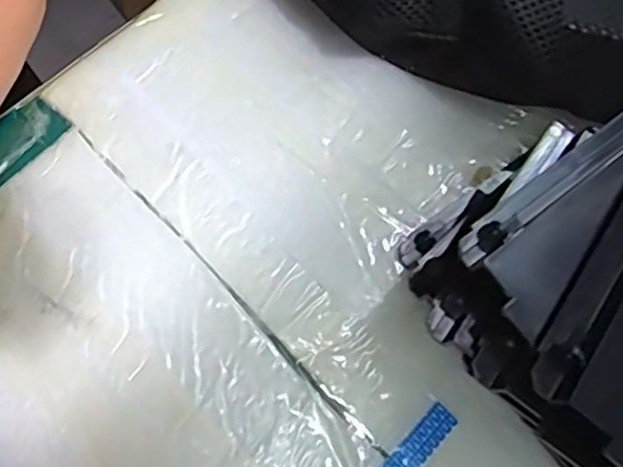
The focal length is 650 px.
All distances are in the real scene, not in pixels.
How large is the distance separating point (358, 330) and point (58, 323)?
0.14m

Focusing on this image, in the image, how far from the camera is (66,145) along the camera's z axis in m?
0.32

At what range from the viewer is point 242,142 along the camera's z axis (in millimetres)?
339

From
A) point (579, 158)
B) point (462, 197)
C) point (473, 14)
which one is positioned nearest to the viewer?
point (579, 158)

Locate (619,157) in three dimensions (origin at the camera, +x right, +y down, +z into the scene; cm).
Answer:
(12.5, -3.3, 27.9)

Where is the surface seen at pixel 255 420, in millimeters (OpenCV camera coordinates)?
(-26, 81, 297)

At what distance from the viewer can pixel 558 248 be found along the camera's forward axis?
261 mm

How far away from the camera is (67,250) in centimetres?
30.8

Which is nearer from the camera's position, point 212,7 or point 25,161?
point 25,161

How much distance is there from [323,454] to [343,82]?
18.9 centimetres

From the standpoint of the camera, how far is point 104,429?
0.949 ft

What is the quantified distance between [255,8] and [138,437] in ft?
0.79

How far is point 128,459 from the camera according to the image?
28.7 cm

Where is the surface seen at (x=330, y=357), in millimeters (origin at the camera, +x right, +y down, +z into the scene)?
(7, 56, 311)

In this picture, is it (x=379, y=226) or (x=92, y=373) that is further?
(x=379, y=226)

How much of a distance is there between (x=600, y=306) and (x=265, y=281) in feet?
0.47

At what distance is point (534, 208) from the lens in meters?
0.27

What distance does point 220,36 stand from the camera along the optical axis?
363 millimetres

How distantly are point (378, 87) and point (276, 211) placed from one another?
9.5 centimetres

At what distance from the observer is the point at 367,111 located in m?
0.35

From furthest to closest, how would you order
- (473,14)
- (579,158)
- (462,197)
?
1. (462,197)
2. (473,14)
3. (579,158)

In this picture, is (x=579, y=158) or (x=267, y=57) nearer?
(x=579, y=158)

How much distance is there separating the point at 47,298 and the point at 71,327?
1.9cm
